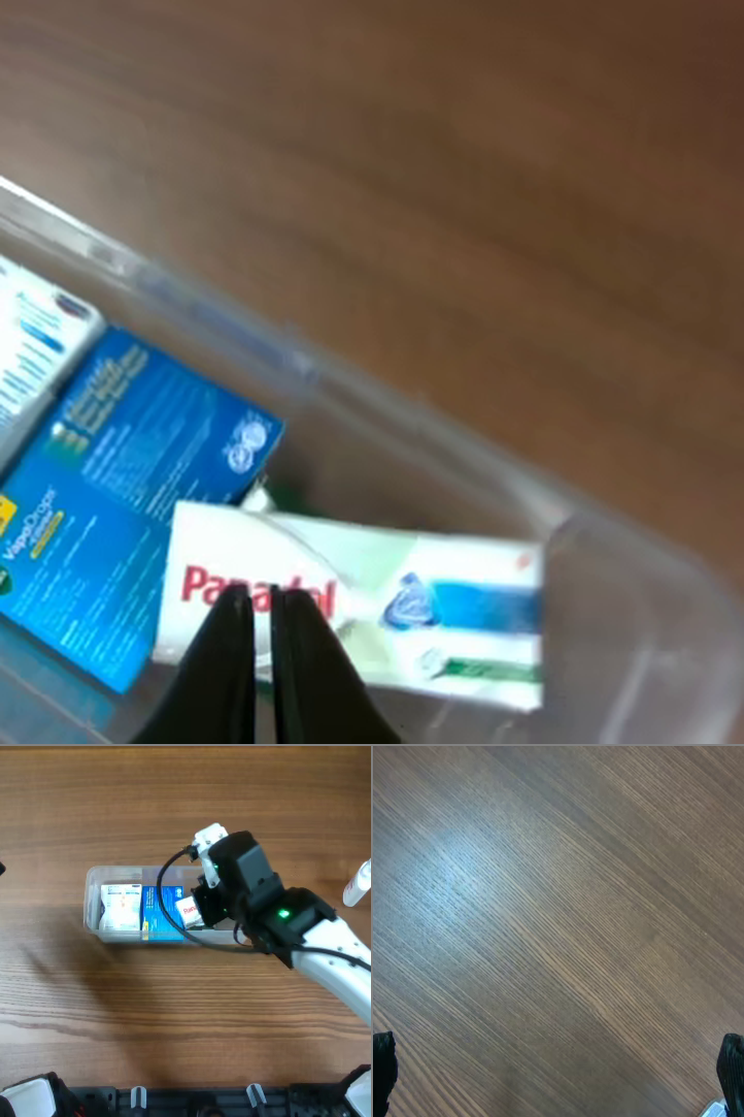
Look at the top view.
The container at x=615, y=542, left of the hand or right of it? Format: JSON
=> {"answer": "right"}
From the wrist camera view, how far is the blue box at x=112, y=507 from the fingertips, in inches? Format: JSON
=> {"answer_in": 6.4}
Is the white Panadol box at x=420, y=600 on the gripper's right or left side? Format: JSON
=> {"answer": "right"}
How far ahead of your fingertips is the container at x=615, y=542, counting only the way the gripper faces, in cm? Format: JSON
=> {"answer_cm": 14.9}
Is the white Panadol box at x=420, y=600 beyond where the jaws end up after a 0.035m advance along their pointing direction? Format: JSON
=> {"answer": true}
